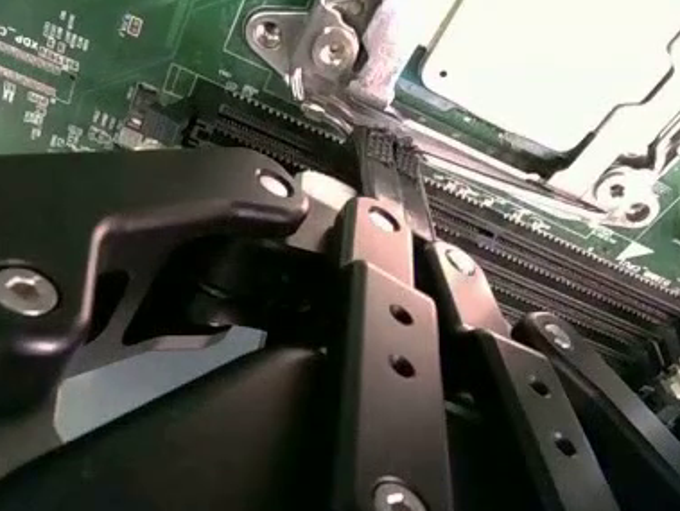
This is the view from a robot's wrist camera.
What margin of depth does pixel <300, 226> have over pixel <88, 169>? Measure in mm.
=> 23 mm.
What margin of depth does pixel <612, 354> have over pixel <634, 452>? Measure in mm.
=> 89 mm.
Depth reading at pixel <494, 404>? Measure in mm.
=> 99 mm.
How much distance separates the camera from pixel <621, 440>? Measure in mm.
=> 111 mm.
